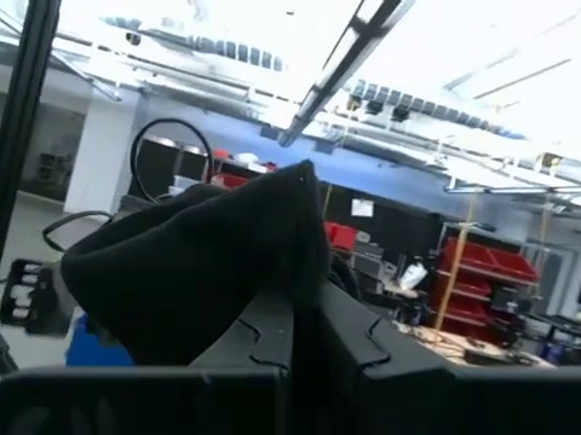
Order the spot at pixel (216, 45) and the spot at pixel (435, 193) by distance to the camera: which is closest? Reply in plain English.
The spot at pixel (216, 45) and the spot at pixel (435, 193) differ in depth, and the closer of them is the spot at pixel (216, 45).
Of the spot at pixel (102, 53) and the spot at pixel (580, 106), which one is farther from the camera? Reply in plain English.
Of the spot at pixel (580, 106) and the spot at pixel (102, 53), the camera is farther from the spot at pixel (102, 53).
